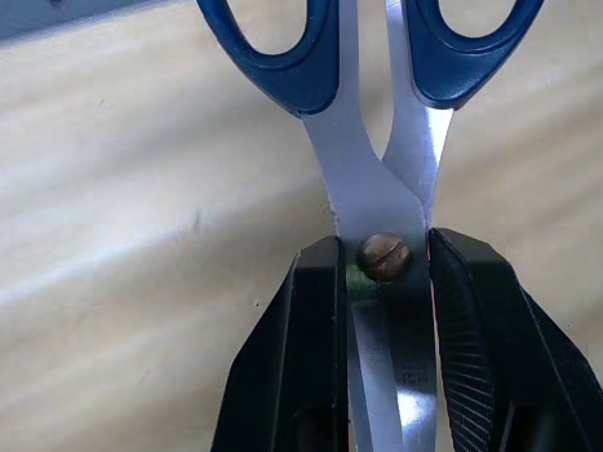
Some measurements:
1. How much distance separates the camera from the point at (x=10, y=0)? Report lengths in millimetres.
193 millimetres
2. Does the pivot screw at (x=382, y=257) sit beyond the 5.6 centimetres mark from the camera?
Yes
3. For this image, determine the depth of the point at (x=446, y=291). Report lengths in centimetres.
8.6 centimetres
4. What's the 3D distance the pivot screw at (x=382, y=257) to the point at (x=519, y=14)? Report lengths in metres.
0.052 metres
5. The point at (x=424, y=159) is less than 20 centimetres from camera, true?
Yes
